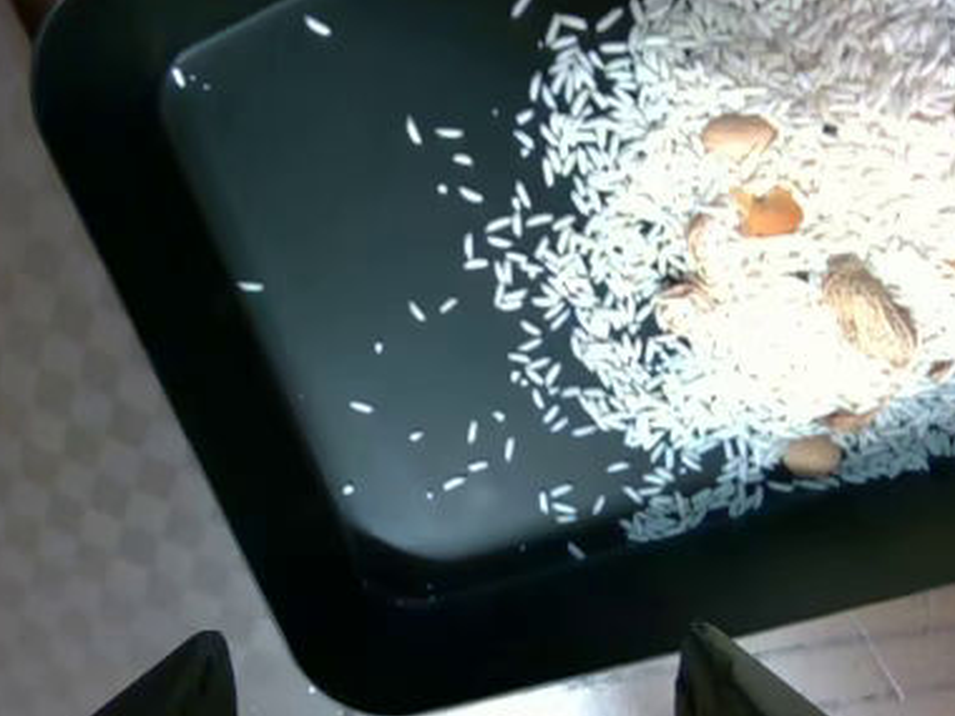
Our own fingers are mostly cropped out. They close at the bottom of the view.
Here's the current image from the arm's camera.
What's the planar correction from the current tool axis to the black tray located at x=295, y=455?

0.042 m left, 0.040 m down.

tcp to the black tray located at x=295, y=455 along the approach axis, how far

0.133 m.

